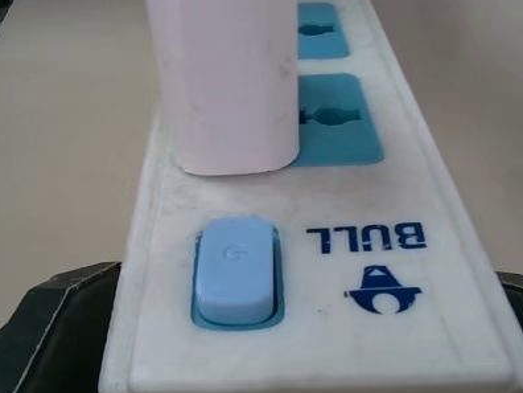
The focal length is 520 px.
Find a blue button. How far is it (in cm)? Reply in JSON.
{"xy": [235, 269], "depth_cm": 7.2}
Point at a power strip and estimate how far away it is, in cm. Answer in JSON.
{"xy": [396, 352], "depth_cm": 6.5}
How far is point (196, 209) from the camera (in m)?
0.085
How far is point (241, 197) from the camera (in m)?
0.086
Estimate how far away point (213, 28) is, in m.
0.073
